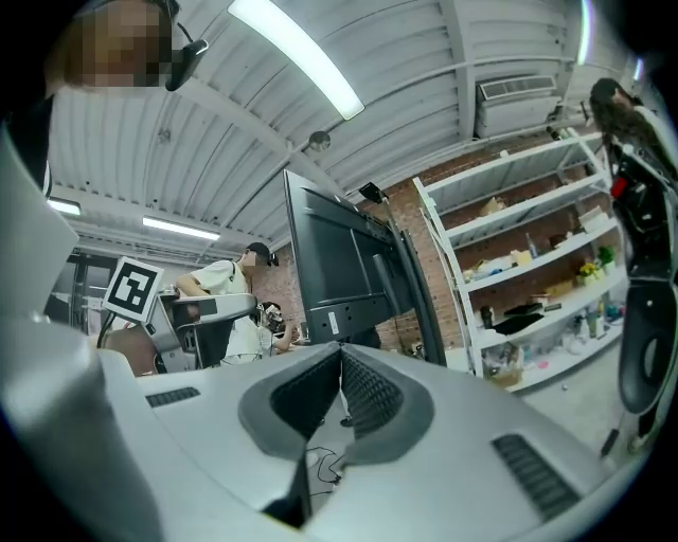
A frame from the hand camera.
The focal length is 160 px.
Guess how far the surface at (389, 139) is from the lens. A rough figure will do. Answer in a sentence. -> It's 1.6 meters away.
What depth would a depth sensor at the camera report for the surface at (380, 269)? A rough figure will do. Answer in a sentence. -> I'd estimate 0.7 meters.
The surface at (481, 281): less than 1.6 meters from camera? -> Yes.
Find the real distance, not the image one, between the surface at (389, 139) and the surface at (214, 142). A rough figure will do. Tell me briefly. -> Straight line: 2.0 meters.
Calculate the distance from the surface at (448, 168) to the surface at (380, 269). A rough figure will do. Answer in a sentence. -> I'd say 1.9 meters.
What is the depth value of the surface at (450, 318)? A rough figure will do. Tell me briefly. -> 1.5 meters or so.
